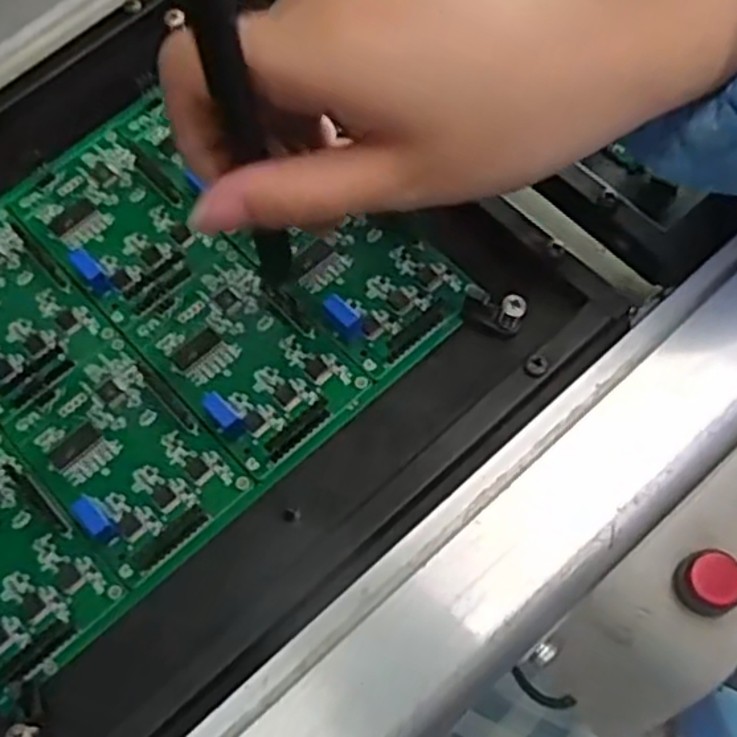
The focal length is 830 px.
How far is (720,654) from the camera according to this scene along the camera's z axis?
0.746 feet

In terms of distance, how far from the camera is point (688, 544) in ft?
0.778

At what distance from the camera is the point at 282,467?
10.44 inches

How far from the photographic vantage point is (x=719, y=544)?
23.7 cm

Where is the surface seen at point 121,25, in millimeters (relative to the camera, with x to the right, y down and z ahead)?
(-99, -135, 338)

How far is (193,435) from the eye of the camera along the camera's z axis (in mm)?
271

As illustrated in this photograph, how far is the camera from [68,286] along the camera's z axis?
0.980ft

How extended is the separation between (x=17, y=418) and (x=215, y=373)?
0.068m

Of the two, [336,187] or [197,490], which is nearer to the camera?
[336,187]

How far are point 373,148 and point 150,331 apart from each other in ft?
0.375

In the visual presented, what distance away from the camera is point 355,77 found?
20.0 centimetres

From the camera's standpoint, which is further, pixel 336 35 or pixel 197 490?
pixel 197 490

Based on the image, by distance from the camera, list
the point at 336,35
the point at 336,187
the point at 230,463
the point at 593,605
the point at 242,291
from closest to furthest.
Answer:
the point at 336,35 → the point at 336,187 → the point at 593,605 → the point at 230,463 → the point at 242,291

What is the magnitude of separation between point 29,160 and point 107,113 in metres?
0.036

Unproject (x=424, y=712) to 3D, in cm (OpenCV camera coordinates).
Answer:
(1.5, 9.7, 22.6)

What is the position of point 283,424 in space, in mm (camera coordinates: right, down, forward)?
(-28, 19, 272)

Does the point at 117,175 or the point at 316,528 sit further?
the point at 117,175

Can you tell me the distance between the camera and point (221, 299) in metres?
0.293

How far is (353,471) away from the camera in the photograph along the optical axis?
0.264m

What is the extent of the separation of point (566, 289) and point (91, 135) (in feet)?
0.628

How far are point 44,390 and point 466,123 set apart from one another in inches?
6.59

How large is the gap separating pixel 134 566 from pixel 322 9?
6.58 inches

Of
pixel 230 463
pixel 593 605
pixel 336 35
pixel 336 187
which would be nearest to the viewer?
pixel 336 35
